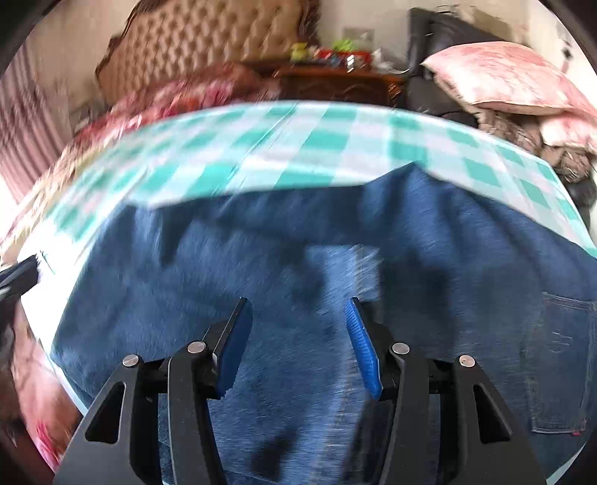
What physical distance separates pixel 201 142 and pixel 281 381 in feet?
1.247

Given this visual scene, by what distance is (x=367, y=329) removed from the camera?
0.087 m

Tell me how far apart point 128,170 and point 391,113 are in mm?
516

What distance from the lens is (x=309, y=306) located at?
0.459ft

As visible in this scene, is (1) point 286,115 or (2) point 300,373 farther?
(1) point 286,115

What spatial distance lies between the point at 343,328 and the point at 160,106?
1082 mm

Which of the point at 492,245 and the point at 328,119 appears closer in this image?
the point at 492,245

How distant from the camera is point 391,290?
13.9 centimetres

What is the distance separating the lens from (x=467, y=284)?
127mm

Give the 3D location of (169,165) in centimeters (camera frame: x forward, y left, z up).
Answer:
(31.1, 20.9, 13.2)

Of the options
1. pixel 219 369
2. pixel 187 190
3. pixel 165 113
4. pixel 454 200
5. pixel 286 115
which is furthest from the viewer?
pixel 165 113

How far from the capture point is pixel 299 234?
174mm

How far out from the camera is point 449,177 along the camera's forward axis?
22.1 centimetres

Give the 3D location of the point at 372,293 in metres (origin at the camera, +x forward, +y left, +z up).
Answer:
(0.137, -0.045, -0.029)

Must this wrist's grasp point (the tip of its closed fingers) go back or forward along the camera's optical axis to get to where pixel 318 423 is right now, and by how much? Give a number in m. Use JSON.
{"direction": "back", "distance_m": 0.035}

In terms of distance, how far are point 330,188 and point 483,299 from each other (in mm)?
154

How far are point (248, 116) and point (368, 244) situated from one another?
0.374 meters

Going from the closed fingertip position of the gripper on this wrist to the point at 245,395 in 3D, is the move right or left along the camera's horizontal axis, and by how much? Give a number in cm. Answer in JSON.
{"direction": "left", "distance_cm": 3.2}

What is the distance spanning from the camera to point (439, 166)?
0.236m

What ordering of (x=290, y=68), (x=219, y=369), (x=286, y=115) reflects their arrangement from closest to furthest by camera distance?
(x=219, y=369)
(x=286, y=115)
(x=290, y=68)

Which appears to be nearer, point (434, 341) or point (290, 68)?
point (434, 341)

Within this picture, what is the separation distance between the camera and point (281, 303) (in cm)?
14.3

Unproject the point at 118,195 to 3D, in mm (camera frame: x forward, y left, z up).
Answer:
(287, 300, 85)

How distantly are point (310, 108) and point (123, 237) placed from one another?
38.0cm

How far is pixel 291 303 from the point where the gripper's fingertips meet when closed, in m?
0.014

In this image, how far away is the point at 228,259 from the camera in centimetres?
16.7

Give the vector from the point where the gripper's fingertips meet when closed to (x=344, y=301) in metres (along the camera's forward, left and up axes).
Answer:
(0.010, -0.026, 0.003)
